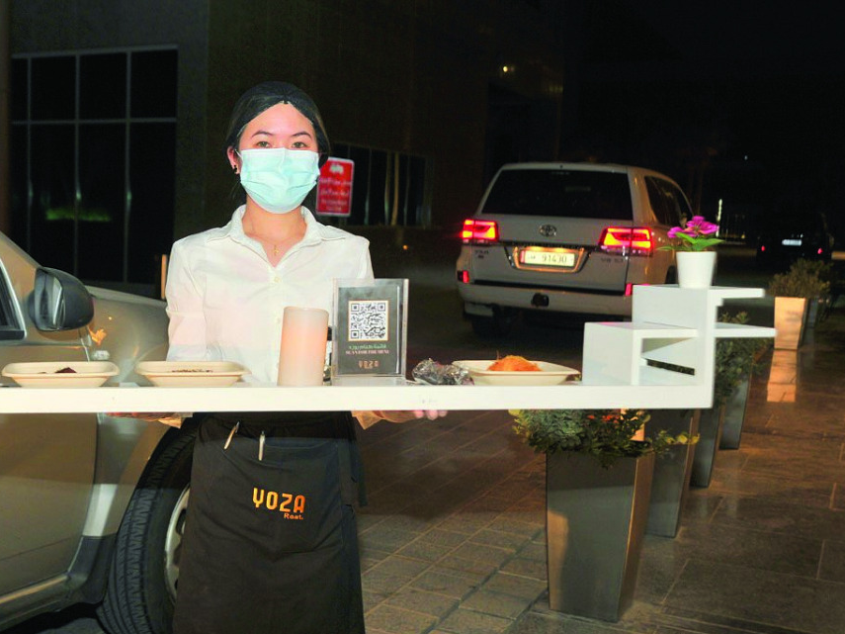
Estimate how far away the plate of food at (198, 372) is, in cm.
257.4
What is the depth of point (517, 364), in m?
2.729
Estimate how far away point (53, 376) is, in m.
2.541
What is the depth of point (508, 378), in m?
2.684
